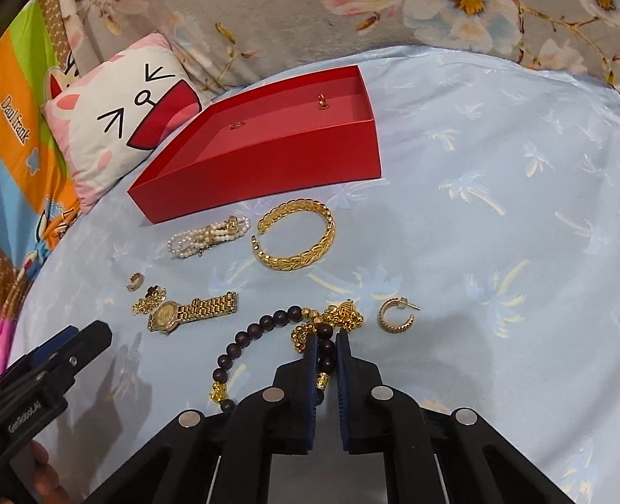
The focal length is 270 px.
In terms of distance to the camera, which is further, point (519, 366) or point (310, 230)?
point (310, 230)

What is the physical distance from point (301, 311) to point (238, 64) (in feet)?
1.99

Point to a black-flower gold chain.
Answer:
(149, 299)

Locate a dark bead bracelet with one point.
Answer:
(254, 330)

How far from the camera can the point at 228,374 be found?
5.07 inches

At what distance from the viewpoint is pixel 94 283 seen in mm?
233

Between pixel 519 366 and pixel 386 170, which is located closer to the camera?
pixel 519 366

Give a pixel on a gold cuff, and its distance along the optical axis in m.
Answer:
(295, 239), 0.182 m

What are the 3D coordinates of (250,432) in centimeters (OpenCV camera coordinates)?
(-1.7, 4.7, 5.9)

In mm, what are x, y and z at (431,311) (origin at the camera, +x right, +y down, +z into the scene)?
(60, 29, 122)

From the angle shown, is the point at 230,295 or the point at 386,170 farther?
the point at 386,170

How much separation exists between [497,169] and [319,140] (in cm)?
14.6

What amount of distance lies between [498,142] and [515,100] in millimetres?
139

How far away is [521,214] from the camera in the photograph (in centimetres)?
14.3

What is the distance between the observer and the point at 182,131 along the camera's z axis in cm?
31.8

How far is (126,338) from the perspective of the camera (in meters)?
0.17

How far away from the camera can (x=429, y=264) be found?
0.14 metres

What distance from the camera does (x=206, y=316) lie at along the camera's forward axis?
0.512ft

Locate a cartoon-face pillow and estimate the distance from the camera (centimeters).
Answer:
[120, 121], 40.2 centimeters

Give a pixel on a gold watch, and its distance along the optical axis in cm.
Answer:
(194, 314), 15.6 cm

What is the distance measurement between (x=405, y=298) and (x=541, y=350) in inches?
3.07

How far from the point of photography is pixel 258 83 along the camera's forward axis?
0.50 meters

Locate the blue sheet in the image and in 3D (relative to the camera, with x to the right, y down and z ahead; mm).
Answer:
[523, 243], at (130, -8, 129)
